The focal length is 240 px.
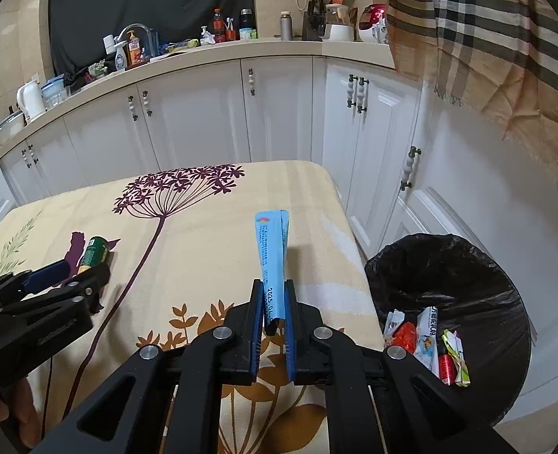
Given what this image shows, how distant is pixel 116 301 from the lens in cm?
15.1

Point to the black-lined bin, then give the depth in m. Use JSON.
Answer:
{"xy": [449, 288], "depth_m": 0.300}

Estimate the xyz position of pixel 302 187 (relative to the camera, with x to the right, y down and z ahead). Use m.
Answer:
(0.025, -0.042, 0.245)

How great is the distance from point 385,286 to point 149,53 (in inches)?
61.72

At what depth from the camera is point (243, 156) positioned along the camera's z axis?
3.483ft

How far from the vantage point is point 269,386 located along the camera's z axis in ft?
0.364

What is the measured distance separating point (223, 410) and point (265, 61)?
1016mm

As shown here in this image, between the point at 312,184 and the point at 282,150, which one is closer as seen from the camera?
the point at 312,184

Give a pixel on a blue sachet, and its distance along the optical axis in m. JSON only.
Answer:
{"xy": [273, 258], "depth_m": 0.127}

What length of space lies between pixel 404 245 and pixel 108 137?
1.165 metres

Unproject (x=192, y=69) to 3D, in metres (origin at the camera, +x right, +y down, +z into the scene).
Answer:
(-0.337, -0.619, 0.734)

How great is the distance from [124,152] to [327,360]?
3.837 ft

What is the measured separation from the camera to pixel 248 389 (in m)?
0.110

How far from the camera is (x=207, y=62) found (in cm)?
71.6

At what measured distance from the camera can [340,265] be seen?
17.0 centimetres

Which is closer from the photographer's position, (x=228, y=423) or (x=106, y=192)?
(x=228, y=423)

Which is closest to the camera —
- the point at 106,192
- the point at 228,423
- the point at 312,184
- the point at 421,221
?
the point at 228,423

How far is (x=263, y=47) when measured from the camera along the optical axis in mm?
718

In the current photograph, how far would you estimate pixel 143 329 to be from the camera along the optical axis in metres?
0.136
